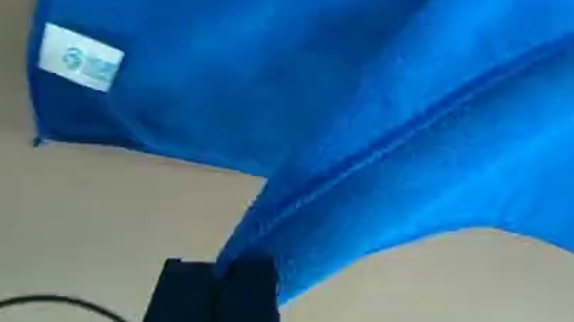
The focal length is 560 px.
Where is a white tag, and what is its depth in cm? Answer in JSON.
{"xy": [82, 65], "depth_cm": 24.9}
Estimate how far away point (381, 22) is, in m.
0.26
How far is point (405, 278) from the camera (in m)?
0.36
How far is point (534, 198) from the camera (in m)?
0.32
